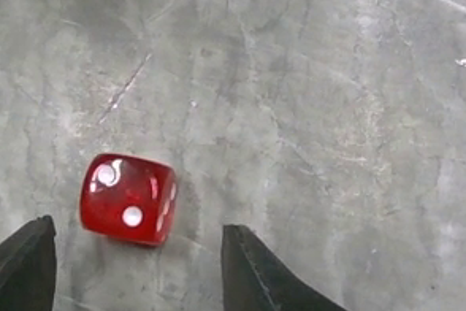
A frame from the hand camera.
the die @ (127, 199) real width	2.1 cm
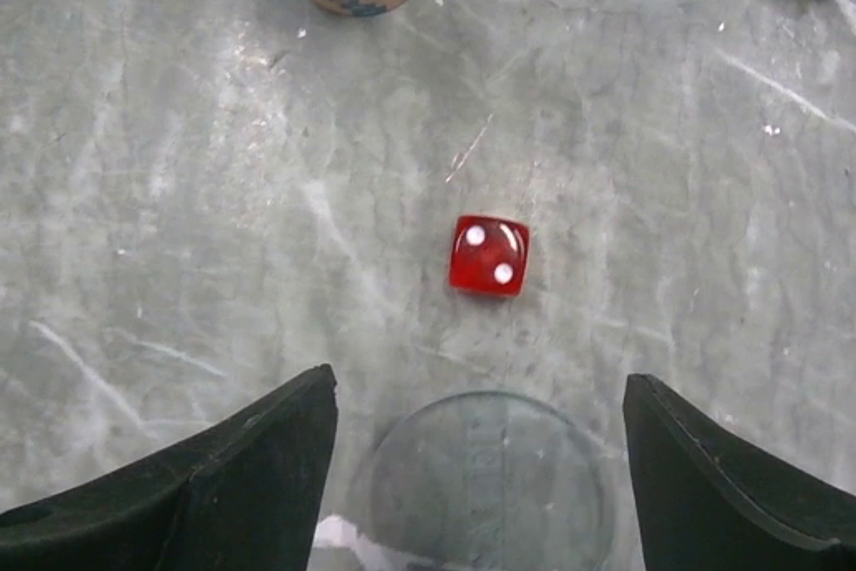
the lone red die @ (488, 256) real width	1.7 cm
